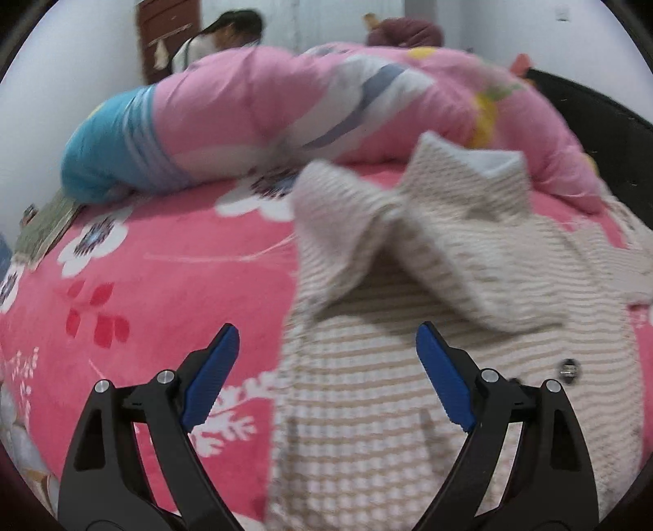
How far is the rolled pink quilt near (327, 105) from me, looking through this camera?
The depth is 37.4 centimeters.

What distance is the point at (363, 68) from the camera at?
Its depth is about 35.1 centimeters.

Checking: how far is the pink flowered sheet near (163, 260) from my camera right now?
Maybe 32.6 centimeters.

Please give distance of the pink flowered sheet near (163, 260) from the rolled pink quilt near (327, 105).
roughly 36.9 centimeters

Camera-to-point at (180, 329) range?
About 23.8 centimeters.

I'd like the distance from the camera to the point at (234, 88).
Close to 33.3 centimeters.

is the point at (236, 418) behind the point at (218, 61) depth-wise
No

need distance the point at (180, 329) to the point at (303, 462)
Just about 19.6 centimeters.

